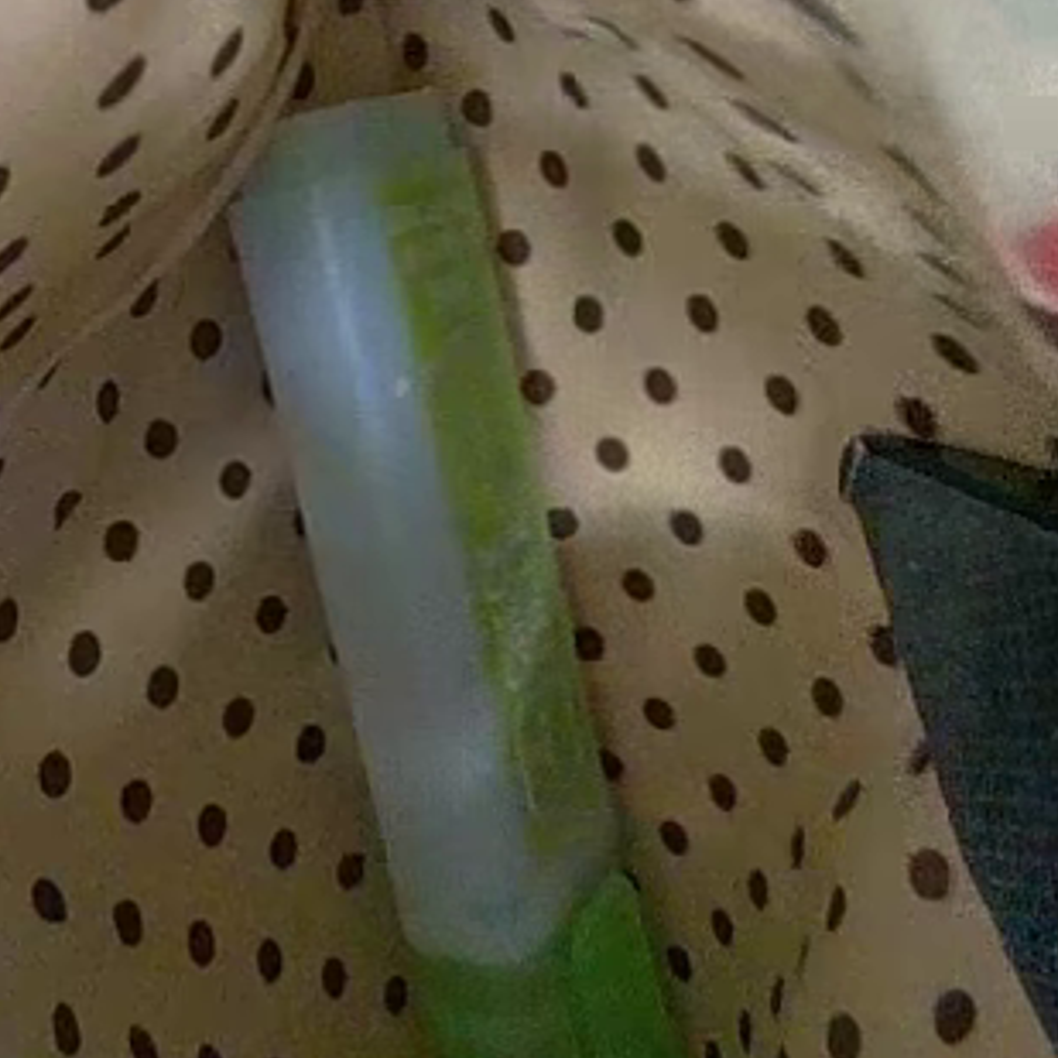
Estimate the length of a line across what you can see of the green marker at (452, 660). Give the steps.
Physical size: about 2.3 cm
Endpoints: (349, 685), (572, 633)
Size in pixels = sqrt((572 - 349)^2 + (685 - 633)^2) = 229 px
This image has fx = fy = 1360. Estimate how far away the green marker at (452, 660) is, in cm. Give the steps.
Depth = focal length * physical size / size in pixels = 1360 * 2.3 / 229 = 13.7 cm
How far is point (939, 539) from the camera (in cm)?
9.2
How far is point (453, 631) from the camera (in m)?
0.126
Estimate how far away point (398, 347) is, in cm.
12.4
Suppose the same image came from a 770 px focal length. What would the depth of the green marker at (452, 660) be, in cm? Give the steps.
Depth = focal length * physical size / size in pixels = 770 * 2.3 / 229 = 7.7 cm
